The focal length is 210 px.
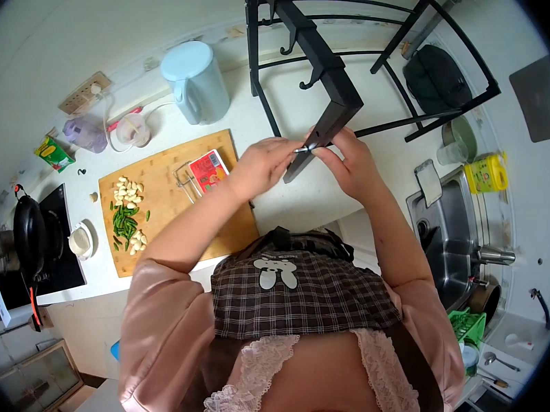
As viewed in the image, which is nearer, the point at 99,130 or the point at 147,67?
the point at 147,67

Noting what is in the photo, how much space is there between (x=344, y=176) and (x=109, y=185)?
699 mm

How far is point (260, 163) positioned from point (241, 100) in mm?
417

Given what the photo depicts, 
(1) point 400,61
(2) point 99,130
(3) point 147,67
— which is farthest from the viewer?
(1) point 400,61

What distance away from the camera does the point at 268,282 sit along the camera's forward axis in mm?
267

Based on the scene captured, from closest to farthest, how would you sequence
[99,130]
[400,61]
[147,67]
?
[147,67], [99,130], [400,61]

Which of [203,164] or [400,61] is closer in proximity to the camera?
[203,164]

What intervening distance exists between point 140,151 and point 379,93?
2.972ft

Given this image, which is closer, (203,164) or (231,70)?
(203,164)

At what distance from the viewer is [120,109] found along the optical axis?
0.52 m

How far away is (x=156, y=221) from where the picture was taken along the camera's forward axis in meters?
0.55

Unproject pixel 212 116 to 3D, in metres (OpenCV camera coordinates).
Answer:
(-0.182, -0.263, 0.560)

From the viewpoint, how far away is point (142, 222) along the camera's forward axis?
0.54 metres

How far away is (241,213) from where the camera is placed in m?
0.56

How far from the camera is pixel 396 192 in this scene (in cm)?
64.2

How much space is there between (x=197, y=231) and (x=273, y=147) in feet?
0.58

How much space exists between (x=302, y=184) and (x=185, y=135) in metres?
0.39

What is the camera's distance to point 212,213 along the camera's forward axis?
328 millimetres

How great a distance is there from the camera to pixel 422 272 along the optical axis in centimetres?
27.3

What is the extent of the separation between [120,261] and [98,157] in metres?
0.39

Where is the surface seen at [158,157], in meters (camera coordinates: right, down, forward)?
(-0.360, -0.148, 0.570)

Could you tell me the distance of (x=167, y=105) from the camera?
0.58 m

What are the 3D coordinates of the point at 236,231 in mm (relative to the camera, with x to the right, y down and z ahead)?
(-102, 69, 561)
